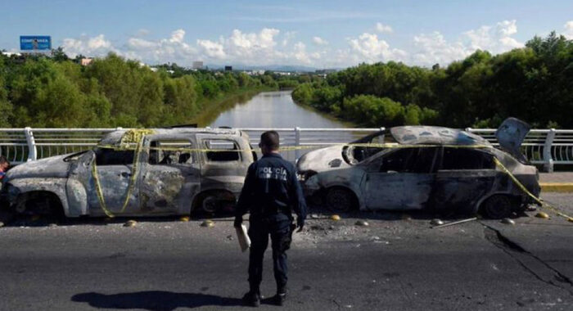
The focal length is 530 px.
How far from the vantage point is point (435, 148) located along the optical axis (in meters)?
8.56

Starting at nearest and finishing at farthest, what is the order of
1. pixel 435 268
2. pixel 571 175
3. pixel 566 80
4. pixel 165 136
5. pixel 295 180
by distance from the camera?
1. pixel 295 180
2. pixel 435 268
3. pixel 165 136
4. pixel 571 175
5. pixel 566 80

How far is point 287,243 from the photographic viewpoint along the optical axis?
16.5 feet

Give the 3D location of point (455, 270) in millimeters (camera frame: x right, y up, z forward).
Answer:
(1983, -1349, 6242)

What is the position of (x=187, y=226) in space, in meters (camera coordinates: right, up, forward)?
(-1.49, -1.06, 7.98)

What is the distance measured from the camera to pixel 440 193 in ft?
27.9

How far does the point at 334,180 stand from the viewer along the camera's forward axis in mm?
8602

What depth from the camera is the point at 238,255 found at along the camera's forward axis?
6.66 meters

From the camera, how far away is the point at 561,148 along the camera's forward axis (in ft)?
42.2

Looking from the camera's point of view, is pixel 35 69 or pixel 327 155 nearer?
pixel 327 155

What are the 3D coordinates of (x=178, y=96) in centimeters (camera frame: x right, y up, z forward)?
(-1331, 729, 6531)

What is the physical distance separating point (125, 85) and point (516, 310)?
1797 inches

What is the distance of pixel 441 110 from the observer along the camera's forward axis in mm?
48188

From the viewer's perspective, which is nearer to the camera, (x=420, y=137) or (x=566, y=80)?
(x=420, y=137)

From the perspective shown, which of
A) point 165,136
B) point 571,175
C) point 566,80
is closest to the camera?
point 165,136

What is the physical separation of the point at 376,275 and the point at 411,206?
108 inches

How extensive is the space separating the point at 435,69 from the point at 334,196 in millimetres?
59786

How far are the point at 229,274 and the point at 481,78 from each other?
3703cm

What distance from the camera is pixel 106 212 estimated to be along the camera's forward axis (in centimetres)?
805

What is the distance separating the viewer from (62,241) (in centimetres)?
721

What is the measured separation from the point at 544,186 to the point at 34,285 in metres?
9.31

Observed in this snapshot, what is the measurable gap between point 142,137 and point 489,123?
2938 cm
